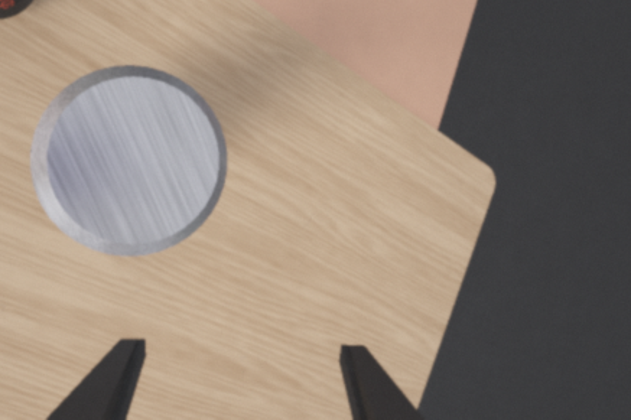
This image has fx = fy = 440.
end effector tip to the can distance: 56 mm.
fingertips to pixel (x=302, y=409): 34 mm right; 177 mm down; 139 mm forward.
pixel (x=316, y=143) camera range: 293 mm.
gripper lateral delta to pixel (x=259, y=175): 5 mm right.
